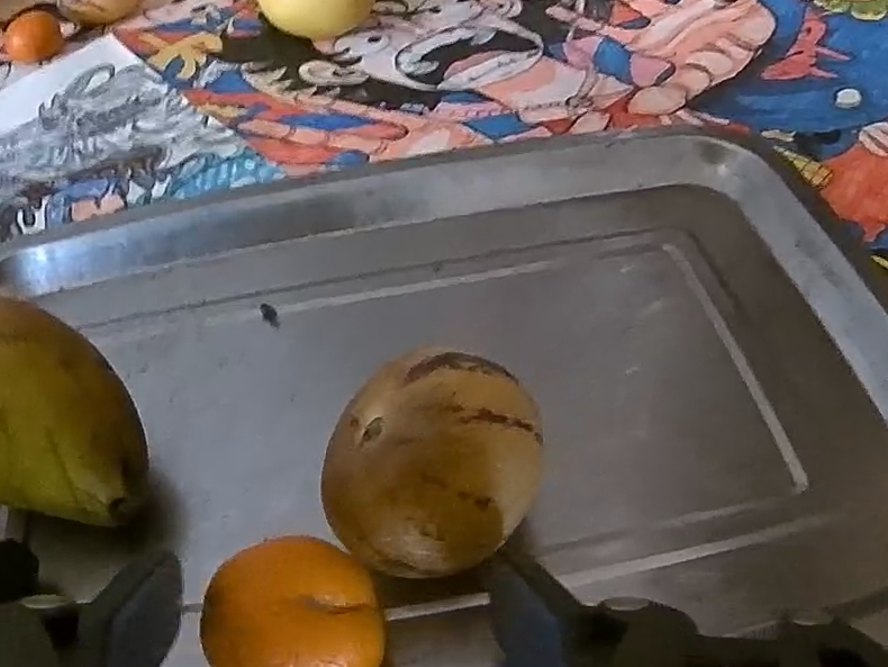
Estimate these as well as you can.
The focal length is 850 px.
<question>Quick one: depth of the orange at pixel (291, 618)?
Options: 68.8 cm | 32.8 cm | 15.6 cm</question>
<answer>15.6 cm</answer>
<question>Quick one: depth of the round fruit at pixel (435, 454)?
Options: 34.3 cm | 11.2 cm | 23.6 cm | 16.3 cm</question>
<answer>16.3 cm</answer>
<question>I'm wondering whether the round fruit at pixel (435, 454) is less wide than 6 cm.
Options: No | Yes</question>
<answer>Yes</answer>
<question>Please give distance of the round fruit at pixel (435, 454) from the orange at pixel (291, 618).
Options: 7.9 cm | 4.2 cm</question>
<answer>4.2 cm</answer>
